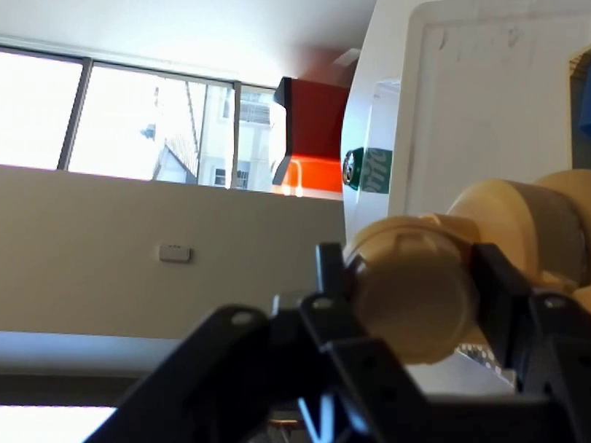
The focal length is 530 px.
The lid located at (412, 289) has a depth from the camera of 0.16 meters.
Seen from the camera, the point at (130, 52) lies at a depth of 4.68 meters.
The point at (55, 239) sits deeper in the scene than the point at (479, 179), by 1.99 meters.
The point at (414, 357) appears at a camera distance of 0.17 meters.
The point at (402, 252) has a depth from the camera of 0.16 meters.
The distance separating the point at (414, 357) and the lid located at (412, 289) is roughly 0.02 meters.
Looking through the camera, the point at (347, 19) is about 4.45 meters away.
